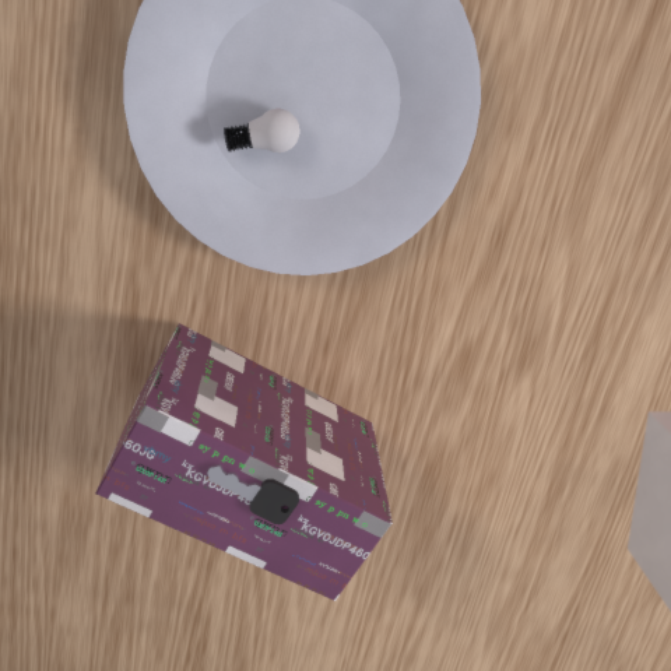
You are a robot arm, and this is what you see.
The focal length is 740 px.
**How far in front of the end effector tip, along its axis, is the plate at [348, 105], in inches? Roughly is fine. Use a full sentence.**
Along the gripper's pointing direction, the plate at [348, 105] lies ahead of the fingertips by 11 inches.

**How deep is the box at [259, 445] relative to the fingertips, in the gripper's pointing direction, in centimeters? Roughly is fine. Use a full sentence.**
To be level with the box at [259, 445], the gripper must still advance 21 centimeters.

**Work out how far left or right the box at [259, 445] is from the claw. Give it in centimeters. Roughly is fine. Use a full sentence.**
The left-right offset of the box at [259, 445] with respect to the end effector is 2 centimeters to the left.

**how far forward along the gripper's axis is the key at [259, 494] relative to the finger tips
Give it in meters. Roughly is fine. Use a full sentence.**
In the pointing direction, the distance still to close between the jaws and the key at [259, 494] is 0.20 meters.

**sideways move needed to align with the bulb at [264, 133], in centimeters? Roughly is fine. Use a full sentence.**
The horizontal offset in the image from the tool tip to the bulb at [264, 133] is 2 centimeters to the left.

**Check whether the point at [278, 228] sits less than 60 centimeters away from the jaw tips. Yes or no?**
yes

